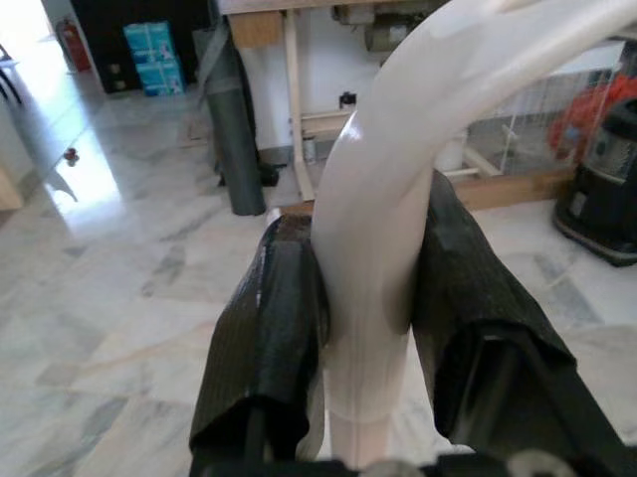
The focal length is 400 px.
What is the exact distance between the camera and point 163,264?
1.28 m

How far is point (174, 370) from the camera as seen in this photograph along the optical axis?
95.4cm

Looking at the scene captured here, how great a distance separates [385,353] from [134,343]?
1.09 m

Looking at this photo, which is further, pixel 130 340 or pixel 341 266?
pixel 130 340

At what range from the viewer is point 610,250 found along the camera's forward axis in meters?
1.11

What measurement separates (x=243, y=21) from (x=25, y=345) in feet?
3.36

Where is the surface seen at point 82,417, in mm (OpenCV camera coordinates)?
(-518, 405, 877)

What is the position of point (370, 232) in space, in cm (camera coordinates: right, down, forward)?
(0.8, 0.0, 6.6)

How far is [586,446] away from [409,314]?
0.04 m

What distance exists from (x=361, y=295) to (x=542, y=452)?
4.8 centimetres

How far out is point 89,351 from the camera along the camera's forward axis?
3.331ft

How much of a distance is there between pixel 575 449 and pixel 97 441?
1.00 m

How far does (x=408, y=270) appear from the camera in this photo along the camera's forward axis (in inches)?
2.80

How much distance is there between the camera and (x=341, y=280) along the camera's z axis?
73 millimetres

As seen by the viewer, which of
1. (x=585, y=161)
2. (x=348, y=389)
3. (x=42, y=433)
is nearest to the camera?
(x=348, y=389)

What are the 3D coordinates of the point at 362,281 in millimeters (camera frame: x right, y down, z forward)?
(8, 9, 72)

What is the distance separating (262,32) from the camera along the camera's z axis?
3.627 ft

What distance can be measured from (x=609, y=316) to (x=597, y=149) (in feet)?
1.55

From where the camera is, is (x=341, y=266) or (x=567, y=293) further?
(x=567, y=293)

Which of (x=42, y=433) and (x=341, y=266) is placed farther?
(x=42, y=433)

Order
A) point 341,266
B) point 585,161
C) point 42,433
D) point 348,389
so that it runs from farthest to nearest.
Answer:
point 585,161 → point 42,433 → point 348,389 → point 341,266

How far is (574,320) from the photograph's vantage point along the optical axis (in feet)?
3.24

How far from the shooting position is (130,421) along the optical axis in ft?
2.84
